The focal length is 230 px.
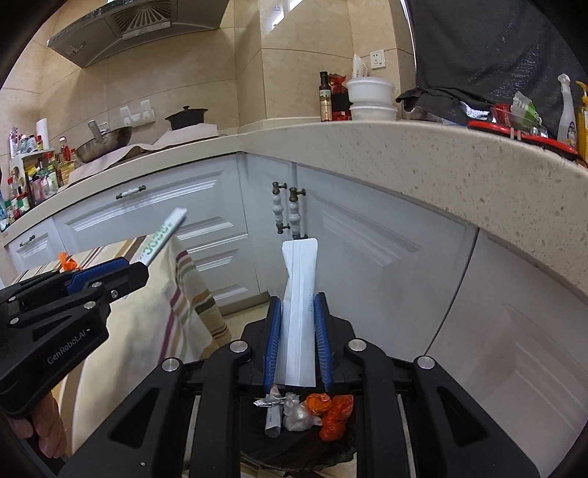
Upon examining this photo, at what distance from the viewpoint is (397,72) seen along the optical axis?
2.000 feet

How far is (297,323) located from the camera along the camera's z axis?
11.0 centimetres

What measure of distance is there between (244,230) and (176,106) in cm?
85.5

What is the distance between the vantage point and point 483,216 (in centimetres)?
10.5

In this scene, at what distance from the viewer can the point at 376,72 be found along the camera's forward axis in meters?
0.696

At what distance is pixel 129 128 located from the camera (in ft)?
2.260

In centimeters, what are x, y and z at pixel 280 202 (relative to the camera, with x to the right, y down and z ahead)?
(-3.6, -9.3, 46.8)

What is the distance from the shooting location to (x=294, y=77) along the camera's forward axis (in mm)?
716

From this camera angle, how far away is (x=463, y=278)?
159mm

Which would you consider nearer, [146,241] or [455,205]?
[455,205]

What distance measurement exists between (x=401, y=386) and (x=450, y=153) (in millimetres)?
138

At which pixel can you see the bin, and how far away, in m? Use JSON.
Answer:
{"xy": [253, 434], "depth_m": 0.286}

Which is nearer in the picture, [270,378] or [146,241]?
[270,378]

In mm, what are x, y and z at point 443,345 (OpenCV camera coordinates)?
(158, 107, 190)

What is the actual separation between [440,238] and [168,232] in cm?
23.2

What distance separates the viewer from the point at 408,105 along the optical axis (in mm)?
589

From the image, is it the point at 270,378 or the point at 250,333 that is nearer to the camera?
the point at 270,378

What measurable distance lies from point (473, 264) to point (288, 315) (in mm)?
157
